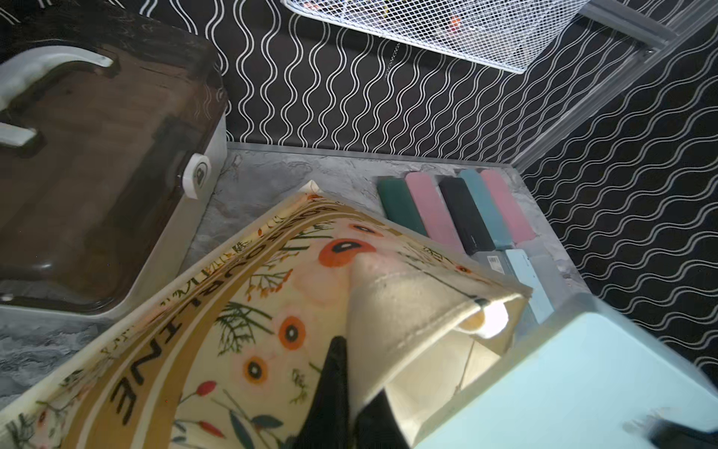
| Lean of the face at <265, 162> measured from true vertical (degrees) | 90 |
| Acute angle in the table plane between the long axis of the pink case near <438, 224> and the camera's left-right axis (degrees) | 72 |
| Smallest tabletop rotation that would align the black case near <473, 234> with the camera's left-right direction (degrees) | 75 |
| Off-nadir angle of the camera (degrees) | 36 |
